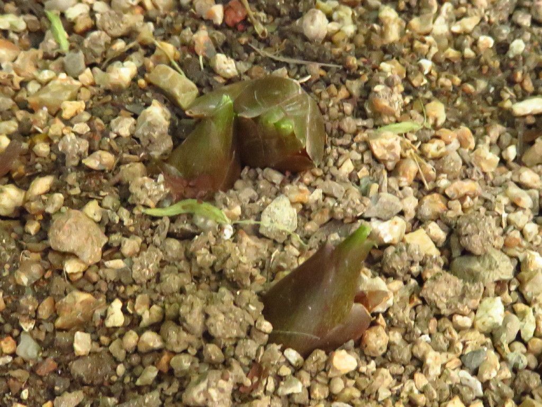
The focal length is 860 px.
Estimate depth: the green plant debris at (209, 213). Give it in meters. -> About 0.232 m.
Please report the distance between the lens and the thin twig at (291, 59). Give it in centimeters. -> 26.5 cm.
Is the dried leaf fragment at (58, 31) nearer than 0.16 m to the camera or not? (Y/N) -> N
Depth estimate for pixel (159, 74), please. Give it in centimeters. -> That's 25.2 cm.
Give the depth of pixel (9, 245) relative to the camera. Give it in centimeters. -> Maybe 22.2 cm.
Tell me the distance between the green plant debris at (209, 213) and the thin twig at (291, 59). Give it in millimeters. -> It comes to 62 mm.
